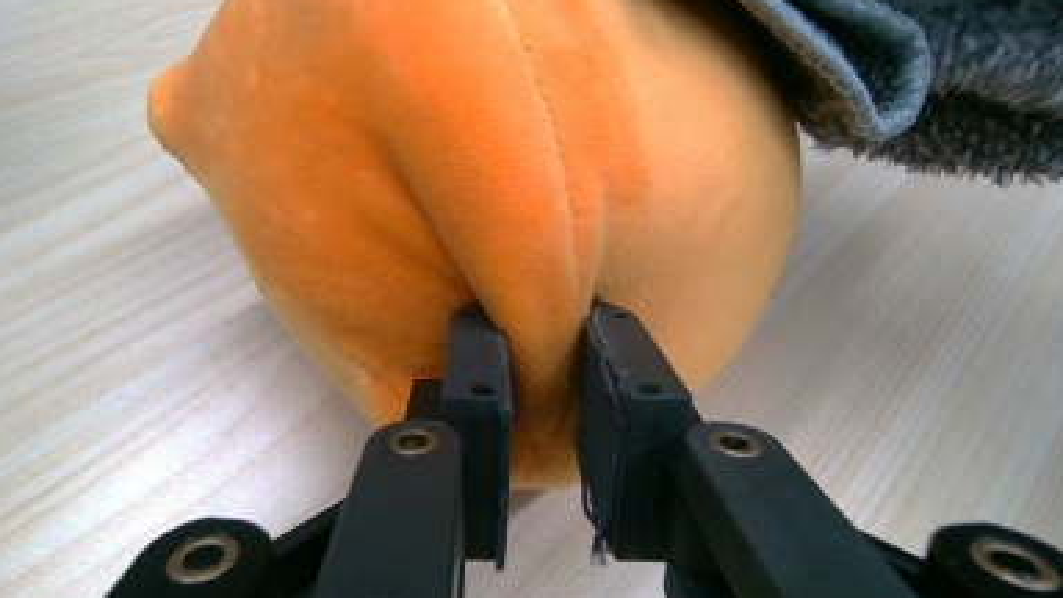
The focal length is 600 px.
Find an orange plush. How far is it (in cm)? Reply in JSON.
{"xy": [505, 148], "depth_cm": 8.0}
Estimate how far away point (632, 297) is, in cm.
9.9
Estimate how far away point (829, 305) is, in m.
0.199
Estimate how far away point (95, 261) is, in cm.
17.2
